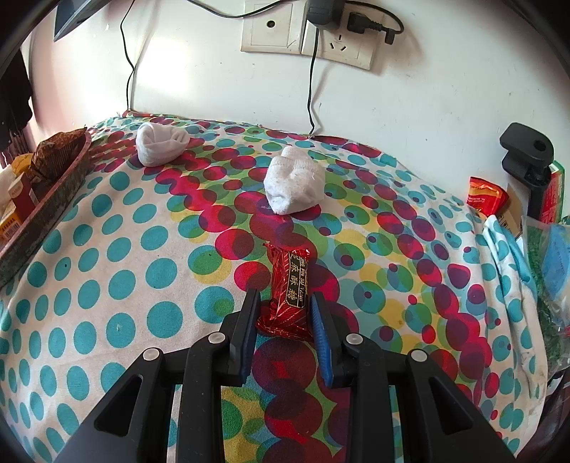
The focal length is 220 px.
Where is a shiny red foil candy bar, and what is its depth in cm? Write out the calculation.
Location: (288, 285)
Edge pixels: (283, 337), (293, 249)
Size in the image = √((293 − 283)² + (337 − 249)²) = 89 px
True size ≈ 5.0 cm
Distance from the camera = focal length × true size ÷ size in the image = 220 × 5.0 ÷ 89 = 12.4 cm
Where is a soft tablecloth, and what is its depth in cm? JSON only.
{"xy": [118, 285], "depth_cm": 12.1}
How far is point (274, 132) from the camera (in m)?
0.277
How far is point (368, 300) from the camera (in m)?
0.136
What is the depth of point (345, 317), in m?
0.128
